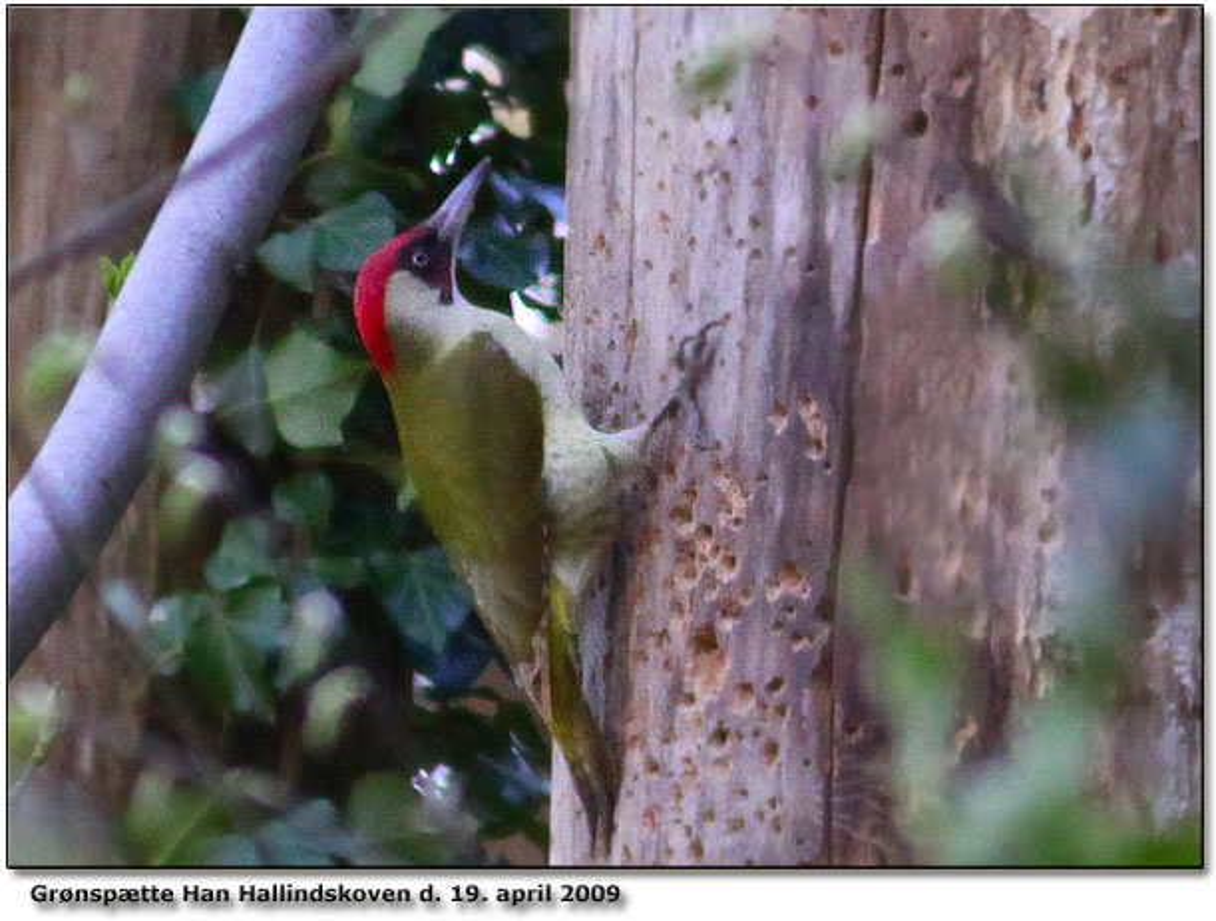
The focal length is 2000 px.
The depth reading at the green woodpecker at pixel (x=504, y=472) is 32 inches.
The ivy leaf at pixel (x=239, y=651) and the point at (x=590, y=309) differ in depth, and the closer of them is the point at (x=590, y=309).
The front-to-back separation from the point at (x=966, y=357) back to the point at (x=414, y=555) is 15 inches.
